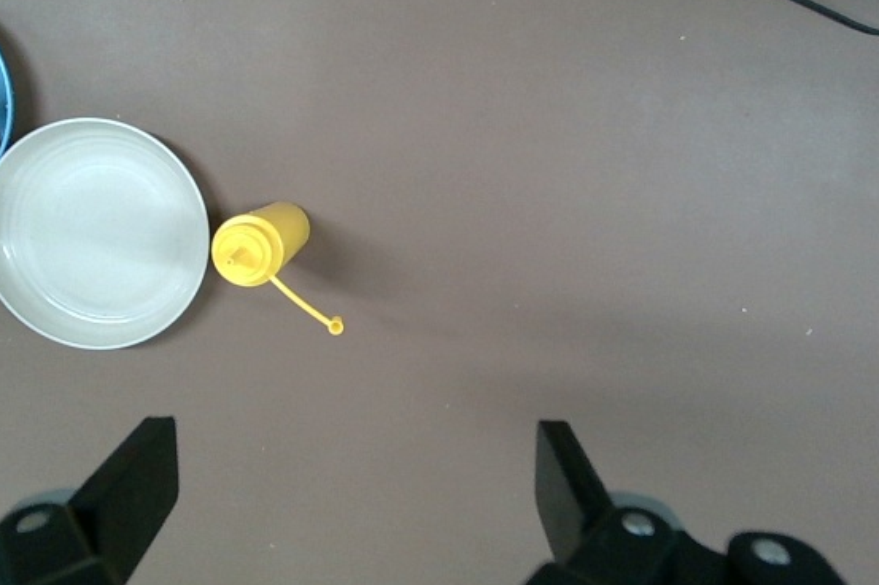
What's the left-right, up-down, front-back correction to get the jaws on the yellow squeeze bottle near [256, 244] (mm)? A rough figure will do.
left: 81 millimeters / up: 11 millimeters / forward: 236 millimeters
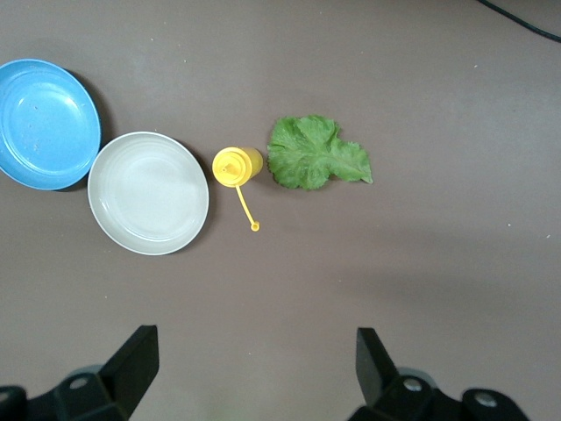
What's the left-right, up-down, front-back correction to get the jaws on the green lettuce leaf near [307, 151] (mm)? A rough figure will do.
right: 51 millimeters / up: 110 millimeters / forward: 365 millimeters
